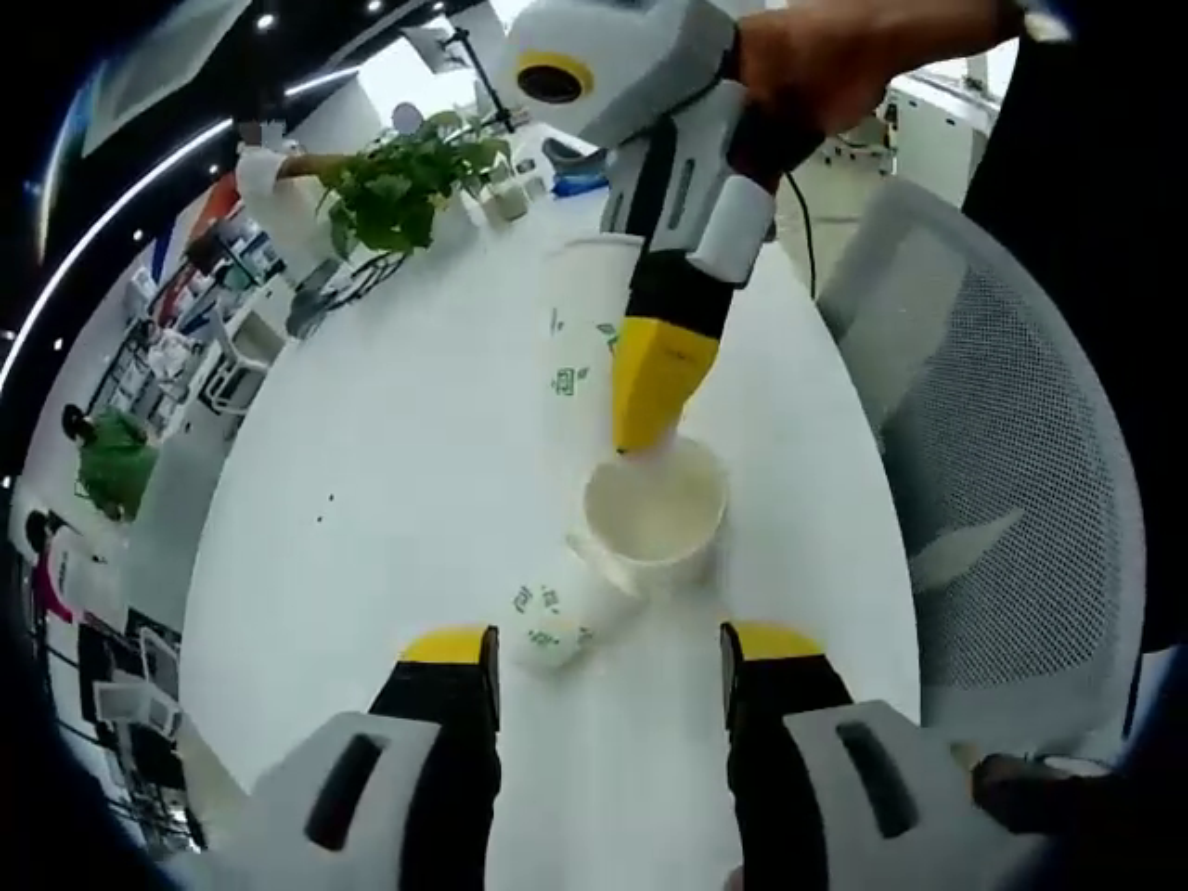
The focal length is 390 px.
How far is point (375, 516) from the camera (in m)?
0.374
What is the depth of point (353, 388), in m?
0.528
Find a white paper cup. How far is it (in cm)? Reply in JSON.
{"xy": [654, 509], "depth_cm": 20.2}
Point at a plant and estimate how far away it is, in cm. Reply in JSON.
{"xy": [394, 186], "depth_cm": 49.2}
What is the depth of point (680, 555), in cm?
18.3
